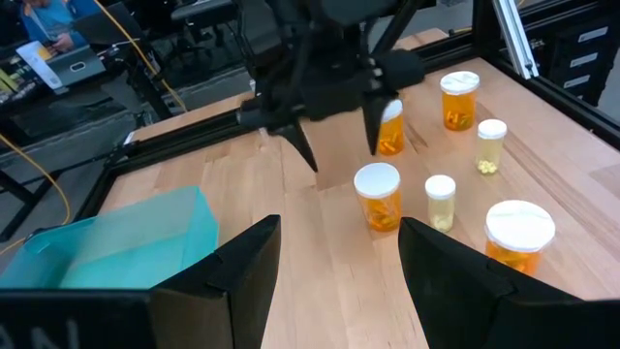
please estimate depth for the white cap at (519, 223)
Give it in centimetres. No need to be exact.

24 cm

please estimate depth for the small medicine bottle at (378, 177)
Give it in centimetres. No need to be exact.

32 cm

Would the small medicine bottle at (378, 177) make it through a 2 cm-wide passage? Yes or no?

no

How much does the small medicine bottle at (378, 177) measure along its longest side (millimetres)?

75 mm

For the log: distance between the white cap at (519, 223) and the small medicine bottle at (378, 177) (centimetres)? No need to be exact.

13 cm

